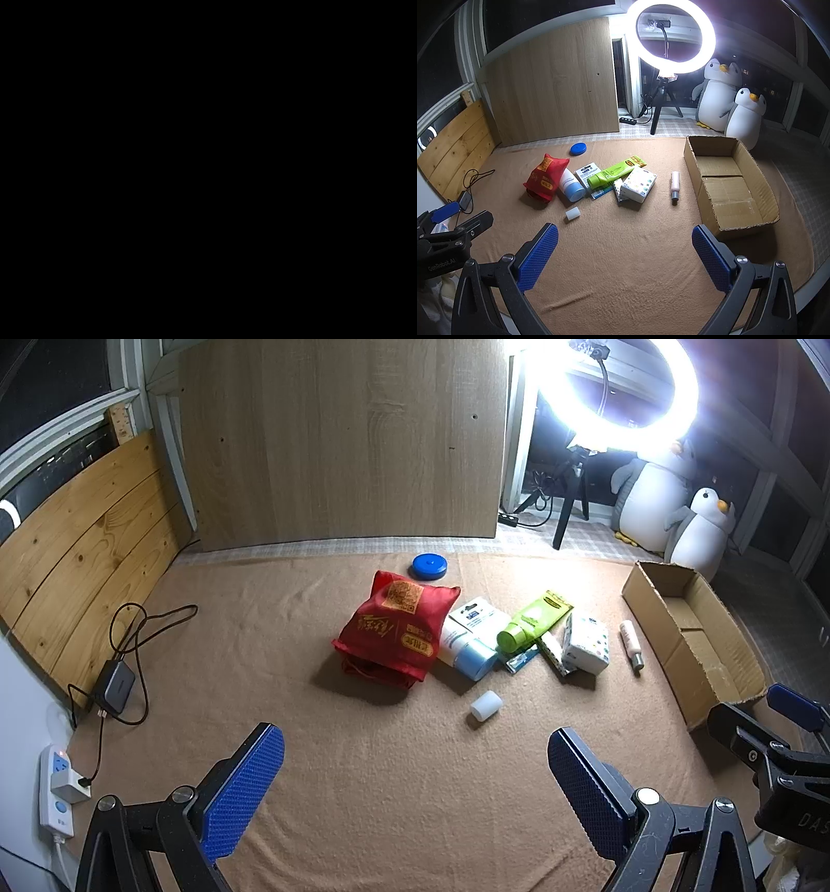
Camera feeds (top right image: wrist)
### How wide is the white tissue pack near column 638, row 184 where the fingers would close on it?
About 5.5 centimeters.

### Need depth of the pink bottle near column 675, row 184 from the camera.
It's about 33.4 centimeters away.

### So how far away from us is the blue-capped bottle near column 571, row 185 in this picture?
34.4 centimeters or so.

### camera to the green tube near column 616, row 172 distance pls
The camera is 37.5 centimeters from the green tube near column 616, row 172.

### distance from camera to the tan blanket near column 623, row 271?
Close to 24.1 centimeters.

